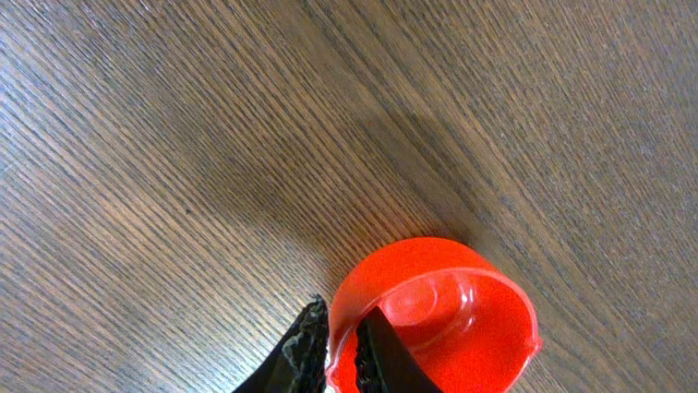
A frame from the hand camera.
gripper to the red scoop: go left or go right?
right
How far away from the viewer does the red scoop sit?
123 millimeters
